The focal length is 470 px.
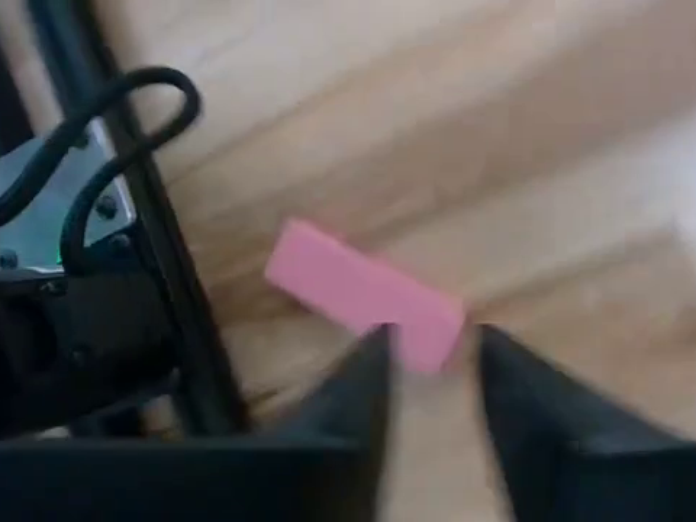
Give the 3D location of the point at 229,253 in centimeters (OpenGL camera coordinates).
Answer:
(-5.0, 0.3, -20.7)

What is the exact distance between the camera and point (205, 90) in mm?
207

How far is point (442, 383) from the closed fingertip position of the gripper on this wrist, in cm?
7.8

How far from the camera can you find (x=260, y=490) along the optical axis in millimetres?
35

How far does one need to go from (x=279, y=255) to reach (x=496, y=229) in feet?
0.27

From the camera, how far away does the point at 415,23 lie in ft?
0.58

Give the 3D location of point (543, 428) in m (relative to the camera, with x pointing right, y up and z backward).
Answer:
(0.029, -0.025, -0.067)

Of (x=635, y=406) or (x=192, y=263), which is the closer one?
(x=635, y=406)

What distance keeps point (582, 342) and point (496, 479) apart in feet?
0.20

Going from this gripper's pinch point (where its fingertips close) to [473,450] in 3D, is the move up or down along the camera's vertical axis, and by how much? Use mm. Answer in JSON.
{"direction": "down", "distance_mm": 53}

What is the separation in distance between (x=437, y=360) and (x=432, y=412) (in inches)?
1.13

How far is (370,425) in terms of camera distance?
2.58 inches

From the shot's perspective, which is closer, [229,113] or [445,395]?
[445,395]

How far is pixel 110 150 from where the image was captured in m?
0.20

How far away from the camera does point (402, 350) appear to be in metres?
0.17

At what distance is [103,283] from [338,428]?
139 millimetres

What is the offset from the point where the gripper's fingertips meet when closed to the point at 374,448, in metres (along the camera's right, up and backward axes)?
(-0.017, -0.009, 0.035)

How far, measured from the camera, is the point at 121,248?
194 mm

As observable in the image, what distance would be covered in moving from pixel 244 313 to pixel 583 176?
0.478 feet

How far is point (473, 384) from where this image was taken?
17.6cm

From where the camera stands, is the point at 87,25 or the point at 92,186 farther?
the point at 87,25

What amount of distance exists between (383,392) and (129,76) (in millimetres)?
177

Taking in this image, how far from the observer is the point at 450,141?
0.17 m

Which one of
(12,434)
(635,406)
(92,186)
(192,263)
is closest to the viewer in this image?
(12,434)

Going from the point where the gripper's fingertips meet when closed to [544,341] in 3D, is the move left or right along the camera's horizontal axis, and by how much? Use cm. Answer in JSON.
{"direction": "right", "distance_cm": 5.1}

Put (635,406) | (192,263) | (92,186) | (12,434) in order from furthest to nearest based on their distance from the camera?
(192,263) > (92,186) > (635,406) > (12,434)

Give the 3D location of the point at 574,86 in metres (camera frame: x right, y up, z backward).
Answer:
(0.080, 0.062, -0.159)
